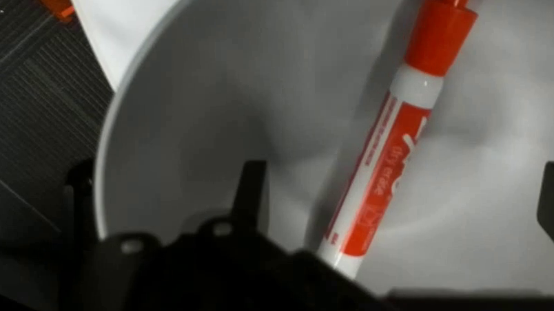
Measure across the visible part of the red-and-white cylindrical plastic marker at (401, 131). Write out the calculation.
Real size ~ 1.6 cm
Edge pixels: (376, 120), (417, 139)
Size in the image = sqrt((417 - 376)**2 + (139 - 120)**2) = 45 px
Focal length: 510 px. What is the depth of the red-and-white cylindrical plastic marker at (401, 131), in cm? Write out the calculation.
Distance = focal length * real size / size in the image = 510 * 1.6 / 45 = 18.1 cm
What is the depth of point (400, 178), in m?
0.186
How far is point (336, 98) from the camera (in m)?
0.189
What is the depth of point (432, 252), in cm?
20.9
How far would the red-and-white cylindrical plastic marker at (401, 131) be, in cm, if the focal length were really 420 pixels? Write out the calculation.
Distance = focal length * real size / size in the image = 420 * 1.6 / 45 = 14.9 cm
